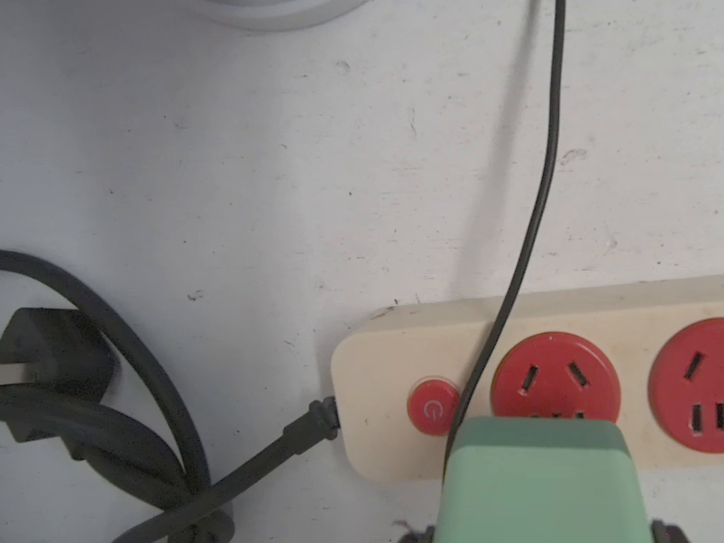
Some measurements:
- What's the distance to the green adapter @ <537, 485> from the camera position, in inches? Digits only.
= 3.3
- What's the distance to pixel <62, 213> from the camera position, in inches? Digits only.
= 8.0
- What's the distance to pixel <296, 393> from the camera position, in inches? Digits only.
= 7.5
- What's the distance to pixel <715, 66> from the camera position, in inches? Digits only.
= 4.6
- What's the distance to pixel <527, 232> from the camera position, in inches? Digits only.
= 5.2
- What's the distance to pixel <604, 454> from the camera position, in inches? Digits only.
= 3.4
